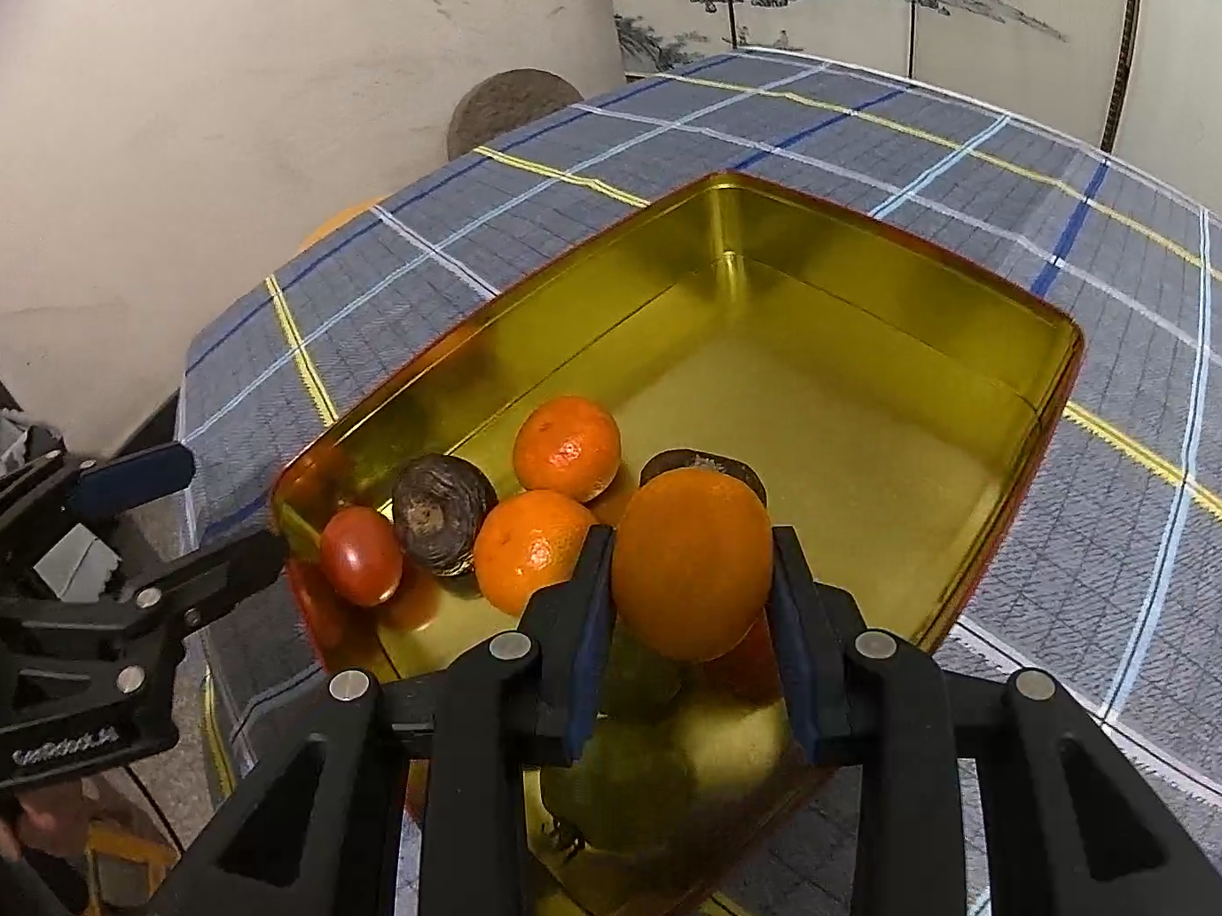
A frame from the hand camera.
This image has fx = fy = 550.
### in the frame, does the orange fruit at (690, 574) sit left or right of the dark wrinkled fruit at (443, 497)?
right

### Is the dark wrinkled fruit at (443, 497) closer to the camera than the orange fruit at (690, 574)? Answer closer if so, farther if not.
farther

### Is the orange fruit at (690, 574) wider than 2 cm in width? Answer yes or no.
yes

